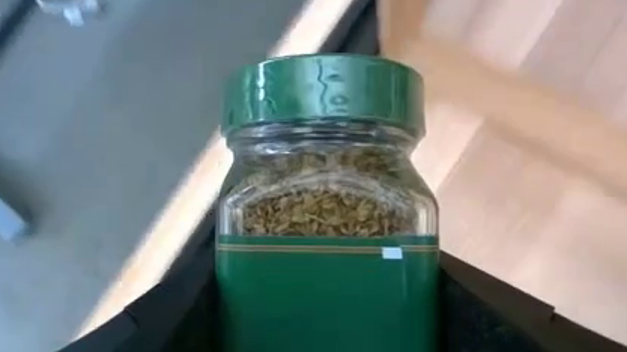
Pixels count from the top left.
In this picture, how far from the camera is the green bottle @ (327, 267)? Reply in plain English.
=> The green bottle @ (327, 267) is at a depth of 0.084 m.
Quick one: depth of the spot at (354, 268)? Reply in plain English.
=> The camera sees the spot at (354, 268) at a depth of 0.084 m.
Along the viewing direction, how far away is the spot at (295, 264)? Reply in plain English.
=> The photo places the spot at (295, 264) at a depth of 0.084 m.
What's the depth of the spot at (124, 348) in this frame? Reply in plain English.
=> The spot at (124, 348) has a depth from the camera of 0.062 m.
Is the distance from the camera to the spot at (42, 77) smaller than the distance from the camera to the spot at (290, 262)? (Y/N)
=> N
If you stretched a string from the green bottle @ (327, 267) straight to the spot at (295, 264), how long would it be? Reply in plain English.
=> The spot at (295, 264) lies at a distance from the green bottle @ (327, 267) of about 0.005 m.
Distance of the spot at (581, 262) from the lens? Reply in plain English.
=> In this image, the depth of the spot at (581, 262) is roughly 0.214 m.
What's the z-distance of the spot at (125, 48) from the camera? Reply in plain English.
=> As far as I can tell, the spot at (125, 48) is 1.218 m from the camera.
